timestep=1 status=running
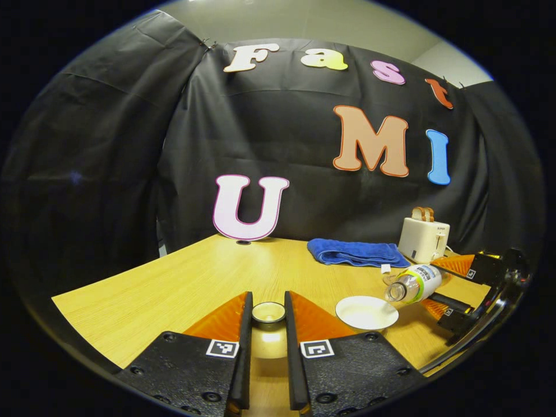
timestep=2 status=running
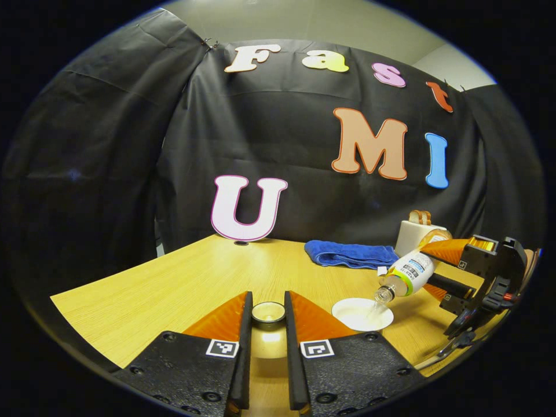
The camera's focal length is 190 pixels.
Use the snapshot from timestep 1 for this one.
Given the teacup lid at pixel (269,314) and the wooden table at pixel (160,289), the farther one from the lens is the wooden table.
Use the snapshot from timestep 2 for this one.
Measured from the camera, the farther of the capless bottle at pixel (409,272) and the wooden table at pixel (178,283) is the wooden table.
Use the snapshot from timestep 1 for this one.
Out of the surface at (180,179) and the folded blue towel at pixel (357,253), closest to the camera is the folded blue towel at pixel (357,253).
